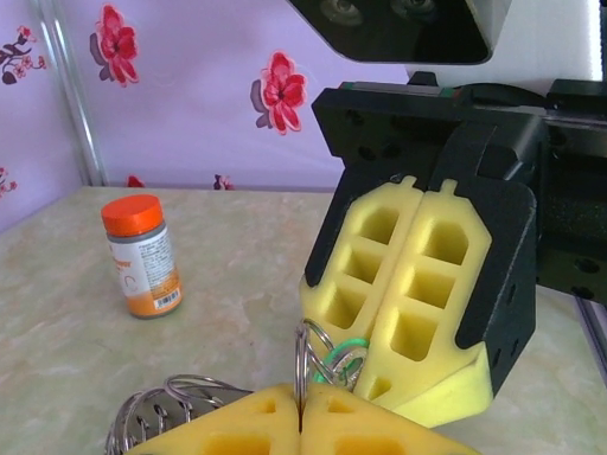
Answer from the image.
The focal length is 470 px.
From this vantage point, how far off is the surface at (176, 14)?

68.3 cm

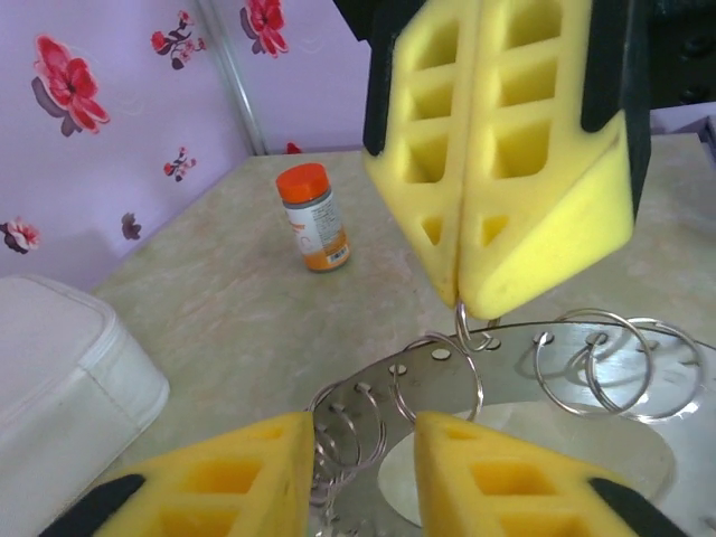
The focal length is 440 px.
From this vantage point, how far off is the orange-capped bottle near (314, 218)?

44.5 cm

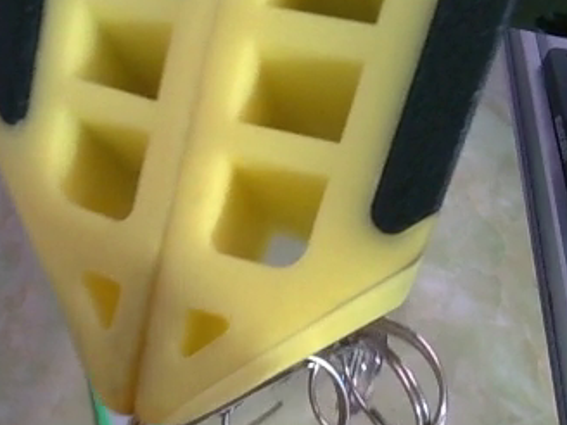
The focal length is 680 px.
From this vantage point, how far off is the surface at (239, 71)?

6.8 cm

